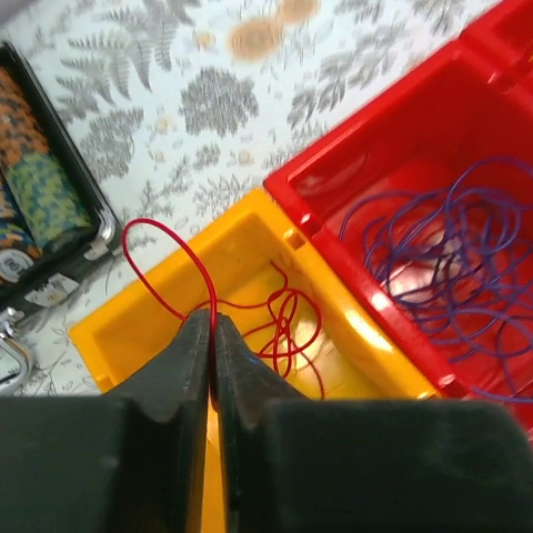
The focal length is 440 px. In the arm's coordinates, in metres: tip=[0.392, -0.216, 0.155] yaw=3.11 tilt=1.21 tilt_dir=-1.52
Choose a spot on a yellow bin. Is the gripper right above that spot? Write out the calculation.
Yellow bin: at (259, 219)
Going straight down, the gripper lands at: (258, 364)
Offset right in the picture ≈ 0.011 m
Offset up in the picture ≈ 0.059 m
Picture right, in the arm's axes = (cos(yaw), sin(yaw)) = (cos(3.11), sin(3.11)) = (-1.000, 0.032)
Picture up, in the arm's axes = (-sin(yaw), cos(yaw)) = (-0.032, -1.000)
Move = offset right × picture right + offset up × picture up = 0.011 × (-1.000, 0.032) + 0.059 × (-0.032, -1.000) = (-0.013, -0.059) m
Target = tip + move = (0.392, -0.216) + (-0.013, -0.059) = (0.379, -0.275) m
Length of the move = √((-0.013)² + (-0.059)²) = 0.060 m
Lined up (within 0.02 m)? 0.060 ≥ 0.02, so no
